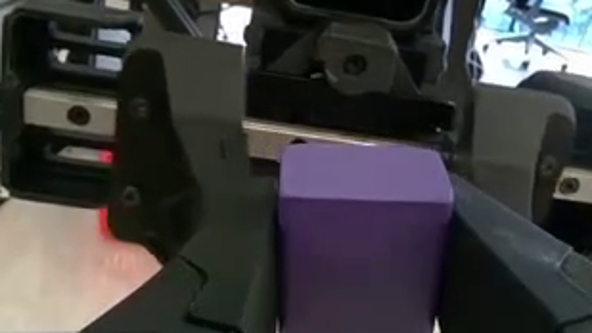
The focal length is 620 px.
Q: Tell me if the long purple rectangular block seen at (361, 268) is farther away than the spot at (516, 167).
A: No.
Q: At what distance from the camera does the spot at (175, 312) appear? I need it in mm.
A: That's 63 millimeters.
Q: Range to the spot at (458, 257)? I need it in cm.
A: I'd estimate 9.1 centimeters.
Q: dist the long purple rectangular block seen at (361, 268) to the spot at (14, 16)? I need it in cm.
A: Around 12.1 centimeters, point to point.
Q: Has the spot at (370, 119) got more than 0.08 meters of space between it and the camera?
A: Yes.
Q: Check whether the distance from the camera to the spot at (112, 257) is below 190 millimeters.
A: No.
